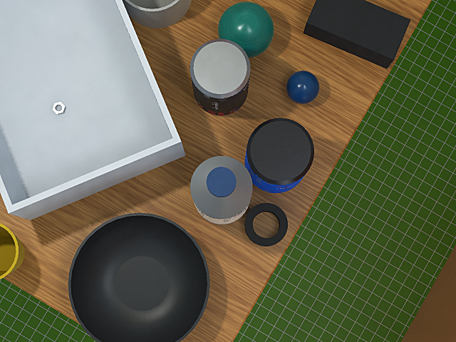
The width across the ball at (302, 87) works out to 0.04 metres.
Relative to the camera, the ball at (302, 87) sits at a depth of 1.15 metres.
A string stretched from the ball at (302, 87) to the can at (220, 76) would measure 0.13 metres.
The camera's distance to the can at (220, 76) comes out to 1.07 metres.
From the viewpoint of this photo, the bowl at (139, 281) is 1.16 metres away.
